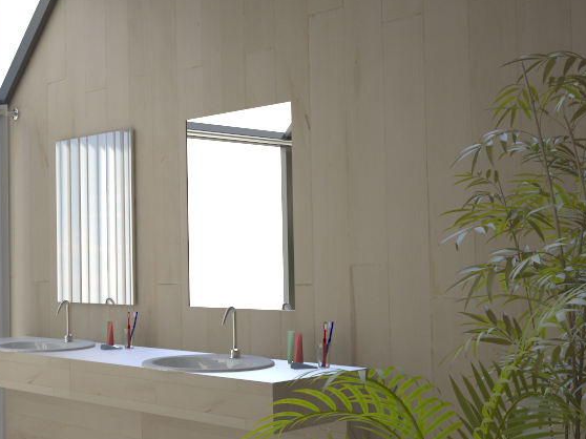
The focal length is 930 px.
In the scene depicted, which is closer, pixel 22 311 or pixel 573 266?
pixel 573 266

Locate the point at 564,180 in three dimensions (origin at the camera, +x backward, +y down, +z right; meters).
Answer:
(-3.08, -0.13, 0.87)

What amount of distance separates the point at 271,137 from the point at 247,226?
1.32 ft

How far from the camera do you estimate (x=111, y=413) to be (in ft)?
14.5

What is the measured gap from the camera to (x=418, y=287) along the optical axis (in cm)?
344

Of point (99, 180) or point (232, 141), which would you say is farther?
point (99, 180)

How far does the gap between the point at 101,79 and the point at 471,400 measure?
8.36 feet

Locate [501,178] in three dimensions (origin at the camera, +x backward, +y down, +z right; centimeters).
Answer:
(-323, -14, 70)

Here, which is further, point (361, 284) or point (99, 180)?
point (99, 180)

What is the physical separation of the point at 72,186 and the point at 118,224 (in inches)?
17.4

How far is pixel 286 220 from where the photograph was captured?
153 inches

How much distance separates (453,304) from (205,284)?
1284mm

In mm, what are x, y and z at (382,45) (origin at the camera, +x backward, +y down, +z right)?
(-3562, -656, 336)

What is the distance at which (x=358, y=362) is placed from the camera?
361cm

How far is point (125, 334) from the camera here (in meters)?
4.39

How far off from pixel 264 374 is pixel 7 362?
1552mm

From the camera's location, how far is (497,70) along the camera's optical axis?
3.24 metres

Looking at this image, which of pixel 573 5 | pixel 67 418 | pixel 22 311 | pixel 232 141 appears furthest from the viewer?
pixel 22 311

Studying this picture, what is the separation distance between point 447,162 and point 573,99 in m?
0.49

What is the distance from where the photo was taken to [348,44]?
145 inches

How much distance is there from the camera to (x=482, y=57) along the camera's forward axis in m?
3.28

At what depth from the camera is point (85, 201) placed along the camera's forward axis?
478 centimetres

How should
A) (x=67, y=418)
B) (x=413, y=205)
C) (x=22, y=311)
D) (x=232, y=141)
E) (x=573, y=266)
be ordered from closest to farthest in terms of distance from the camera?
(x=573, y=266) → (x=413, y=205) → (x=232, y=141) → (x=67, y=418) → (x=22, y=311)
